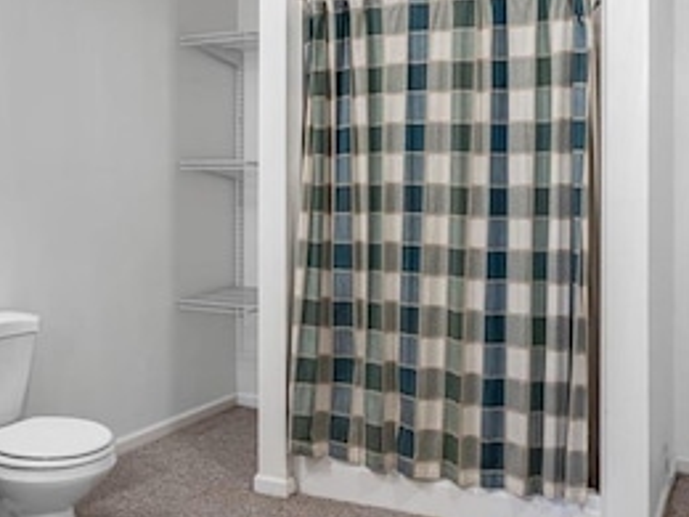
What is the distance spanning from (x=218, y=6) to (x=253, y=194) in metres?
0.96

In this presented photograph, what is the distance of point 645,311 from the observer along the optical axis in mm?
2676

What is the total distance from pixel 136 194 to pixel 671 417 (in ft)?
7.79

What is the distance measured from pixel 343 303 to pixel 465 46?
3.29 ft

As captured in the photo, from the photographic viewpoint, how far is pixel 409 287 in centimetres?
302

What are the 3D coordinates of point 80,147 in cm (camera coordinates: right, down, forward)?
(-105, -45, 335)

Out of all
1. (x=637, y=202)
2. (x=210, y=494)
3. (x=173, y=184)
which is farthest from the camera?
(x=173, y=184)

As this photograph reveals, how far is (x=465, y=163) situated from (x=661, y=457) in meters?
1.23

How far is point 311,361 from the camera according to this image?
3175mm

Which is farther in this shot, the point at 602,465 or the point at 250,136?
the point at 250,136

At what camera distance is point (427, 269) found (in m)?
2.98

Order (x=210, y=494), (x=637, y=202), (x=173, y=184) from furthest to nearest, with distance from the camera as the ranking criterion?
(x=173, y=184)
(x=210, y=494)
(x=637, y=202)

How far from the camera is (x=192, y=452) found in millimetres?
3703

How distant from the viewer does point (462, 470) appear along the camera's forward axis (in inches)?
116

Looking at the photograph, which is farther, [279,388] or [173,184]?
[173,184]

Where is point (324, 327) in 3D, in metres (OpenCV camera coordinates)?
(-0.08, 0.24, 3.15)

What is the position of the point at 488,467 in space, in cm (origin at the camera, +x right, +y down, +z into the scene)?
(47, 68, 293)

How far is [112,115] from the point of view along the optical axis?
349cm

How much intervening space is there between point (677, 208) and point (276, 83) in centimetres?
169

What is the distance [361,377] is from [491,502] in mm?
597

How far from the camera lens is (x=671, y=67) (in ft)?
11.1

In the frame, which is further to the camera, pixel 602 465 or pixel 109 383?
pixel 109 383

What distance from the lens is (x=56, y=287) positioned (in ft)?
10.8
